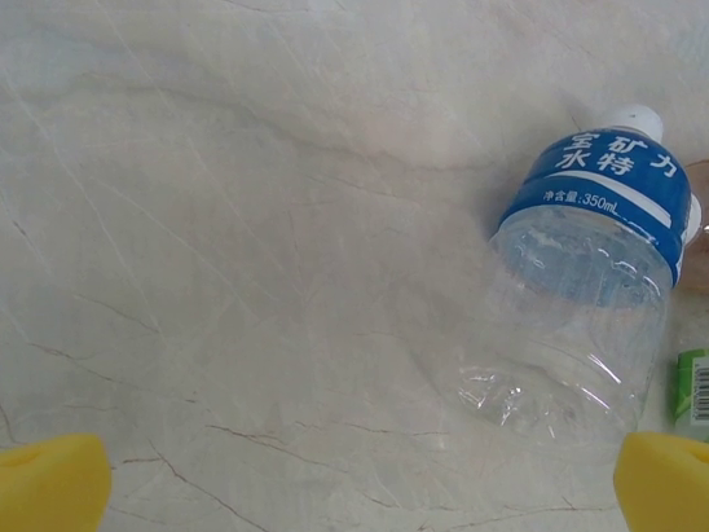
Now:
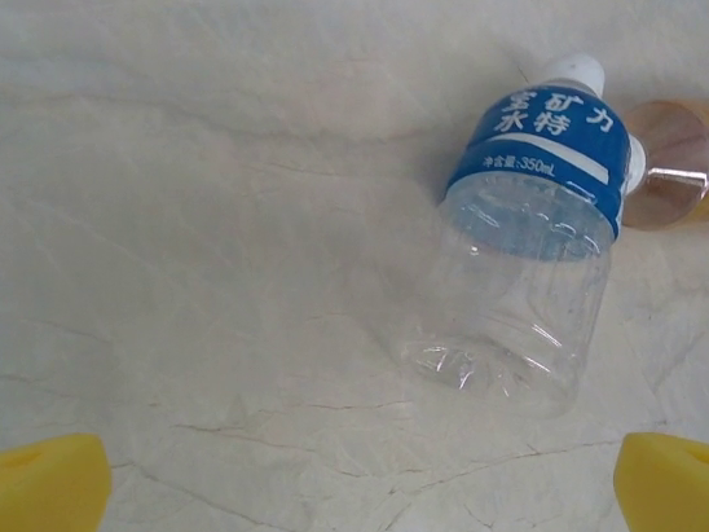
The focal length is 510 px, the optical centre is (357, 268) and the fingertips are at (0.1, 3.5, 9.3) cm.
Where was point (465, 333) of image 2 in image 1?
[517, 360]
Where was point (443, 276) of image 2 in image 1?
[495, 303]
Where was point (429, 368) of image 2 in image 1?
[470, 402]
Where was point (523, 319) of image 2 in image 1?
[581, 348]
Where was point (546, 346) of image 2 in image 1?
[605, 380]
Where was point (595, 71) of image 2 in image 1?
[655, 122]
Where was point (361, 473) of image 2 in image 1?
[392, 503]
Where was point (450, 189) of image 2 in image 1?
[506, 221]
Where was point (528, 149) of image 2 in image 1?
[591, 186]
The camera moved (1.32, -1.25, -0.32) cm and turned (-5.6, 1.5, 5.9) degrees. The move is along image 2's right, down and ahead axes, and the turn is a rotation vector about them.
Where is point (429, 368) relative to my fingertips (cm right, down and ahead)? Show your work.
In image 1: (470, 402)
Lens distortion: small
With the camera's turn undone = (470, 402) rotated by (5.6, -1.5, -5.9) degrees = (464, 338)
Shift in x = 464 − 429 = 35 px
Pixels from centre = 464 − 357 = 107 px
Depth = (focal length × move right − pixels from centre × move ahead) / shift = (510 × 1.32 − 107 × (-0.32)) / 35 = (673.2 − (-34.24)) / 35 = 707.44 / 35 = 20.2 cm
Right of the camera = (x − centre x) × depth / focal length = (429 − 357) × 20.2 / 510 = 2.9 cm
Down from the camera = (y − centre y) × depth / focal length = (368 − 268) × 20.2 / 510 = 4.0 cm
From the fingertips = (right, down, depth) − fingertips = (2.9, 4.0, 20.2) − (0.1, 3.5, 9.3) = (2.8, 0.5, 10.9) cm
Would closing now pinch that exact spot? no
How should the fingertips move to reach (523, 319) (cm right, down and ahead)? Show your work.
In image 1: (581, 348)
Lens distortion: small
With the camera's turn undone = (581, 348) rotated by (5.6, -1.5, -5.9) degrees = (568, 275)
Shift in x = 568 − 523 = 45 px
Pixels from centre = 568 − 357 = 211 px
Depth = (focal length × move right − pixels from centre × move ahead) / shift = (510 × 1.32 − 211 × (-0.32)) / 45 = (673.2 − (-67.52)) / 45 = 740.72 / 45 = 16.5 cm
Right of the camera = (x − centre x) × depth / focal length = (523 − 357) × 16.5 / 510 = 5.4 cm
Down from the camera = (y − centre y) × depth / focal length = (319 − 268) × 16.5 / 510 = 1.6 cm
From the fingertips = (right, down, depth) − fingertips = (5.4, 1.6, 16.5) − (0.1, 3.5, 9.3) = (5.3, -1.9, 7.2) cm
Would closing now pinch that exact spot? no
